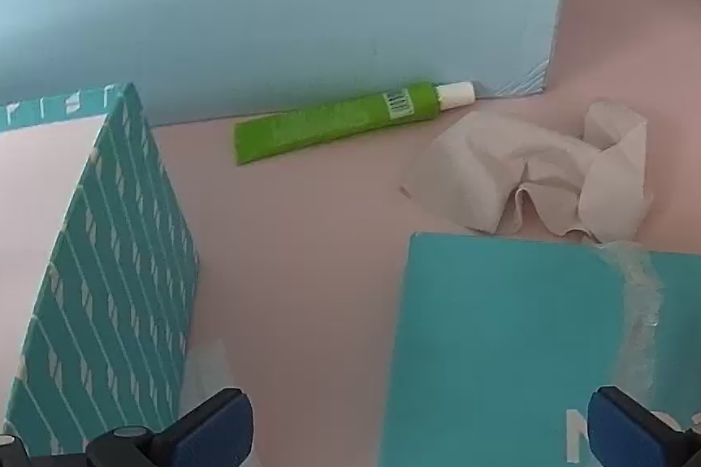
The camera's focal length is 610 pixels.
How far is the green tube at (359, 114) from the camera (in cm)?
38.3
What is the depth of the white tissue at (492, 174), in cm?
34.1
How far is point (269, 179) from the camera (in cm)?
35.0
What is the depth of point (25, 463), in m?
0.08
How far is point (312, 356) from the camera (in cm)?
27.6
